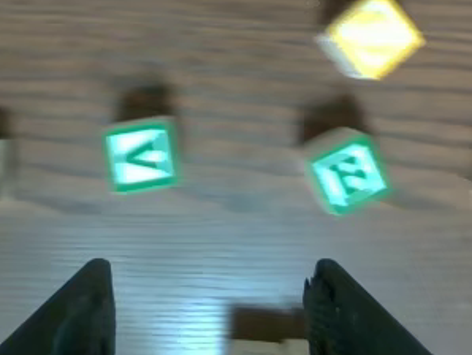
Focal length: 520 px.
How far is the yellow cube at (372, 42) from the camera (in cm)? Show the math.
True size ≈ 3.4 cm
Edge pixels: (347, 9), (393, 68)
Size in pixels = √((393 - 347)² + (68 - 9)²) = 75 px
Depth = focal length × true size / size in pixels = 520 × 3.4 / 75 = 23.6 cm
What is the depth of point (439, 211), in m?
0.27
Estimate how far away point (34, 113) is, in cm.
26.3
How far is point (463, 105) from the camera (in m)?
0.27
